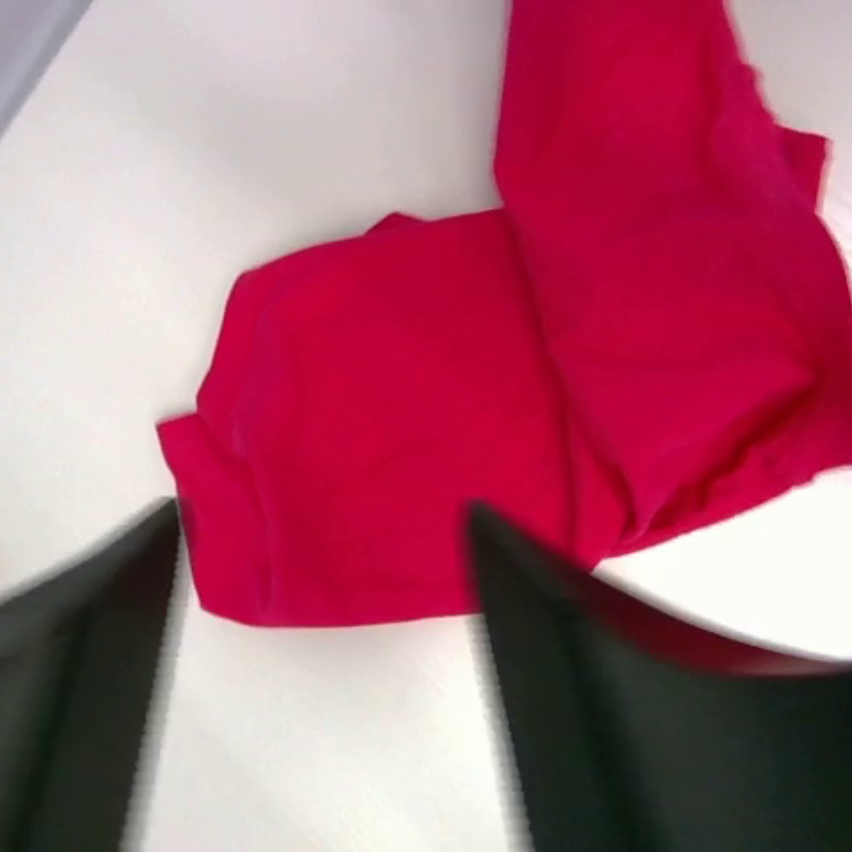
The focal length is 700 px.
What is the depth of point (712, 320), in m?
0.300
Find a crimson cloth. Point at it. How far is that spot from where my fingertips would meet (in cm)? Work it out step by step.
Where the fingertips would meet: at (323, 515), depth ~ 14.9 cm
Crimson cloth: at (615, 355), depth ~ 31.1 cm
Ahead = object depth - fingertip depth = 31.1 - 14.9 = 16.2 cm
Right of the fingertips ~ 12.7 cm
Down from the fingertips ~ -5.1 cm
Straight-line distance = sqrt(ahead**2 + right**2 + down**2) = sqrt(16.2**2 + 12.7**2 + (-5.1)**2) = 21.2 cm
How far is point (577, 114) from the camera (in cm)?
31.7
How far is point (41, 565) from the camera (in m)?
0.473
